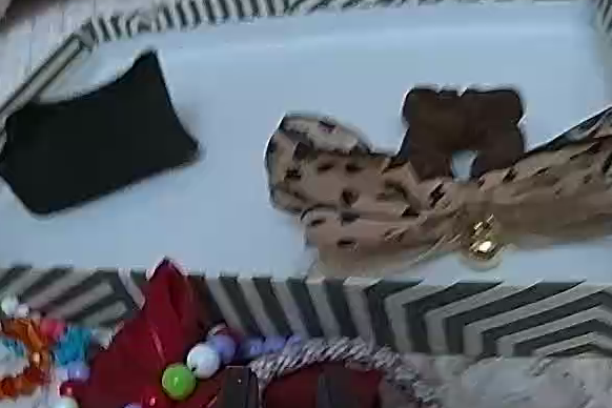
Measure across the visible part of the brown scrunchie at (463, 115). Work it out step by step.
Actual size ≈ 4.7 cm
Edges: (405, 133), (522, 133)
Size in pixels = 522 - 405 = 117 px
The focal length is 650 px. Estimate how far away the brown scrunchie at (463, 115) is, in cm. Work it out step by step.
Depth = focal length × actual size / size in pixels = 650 × 4.7 / 117 = 26.1 cm
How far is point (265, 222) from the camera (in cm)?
26.4
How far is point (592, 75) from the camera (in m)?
0.28
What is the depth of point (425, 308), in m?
0.18
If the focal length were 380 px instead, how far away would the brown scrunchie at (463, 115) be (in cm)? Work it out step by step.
Depth = focal length × actual size / size in pixels = 380 × 4.7 / 117 = 15.3 cm
